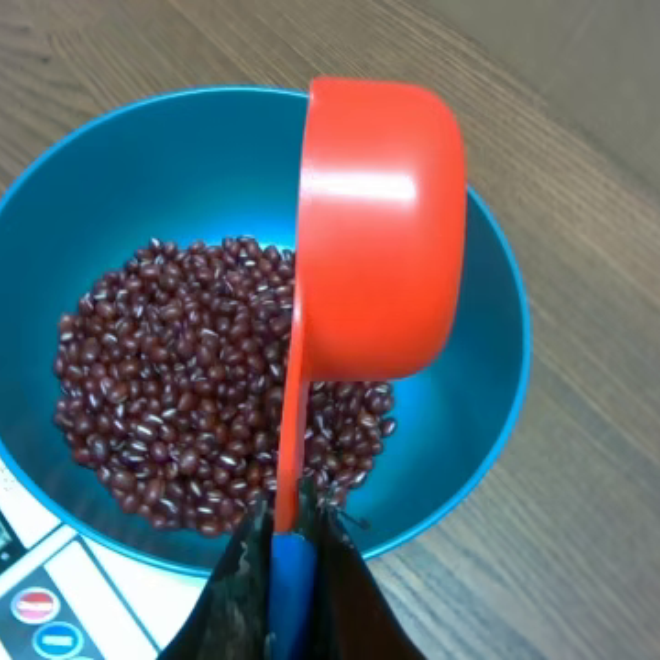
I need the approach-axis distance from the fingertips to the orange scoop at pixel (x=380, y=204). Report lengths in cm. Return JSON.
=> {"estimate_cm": 2.7}
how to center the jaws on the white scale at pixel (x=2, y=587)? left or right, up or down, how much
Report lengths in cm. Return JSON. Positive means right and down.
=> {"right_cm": -10.7, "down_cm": 9.7}
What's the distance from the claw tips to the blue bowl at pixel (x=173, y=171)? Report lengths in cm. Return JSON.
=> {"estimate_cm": 17.4}
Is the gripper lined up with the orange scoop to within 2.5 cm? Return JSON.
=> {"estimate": false}
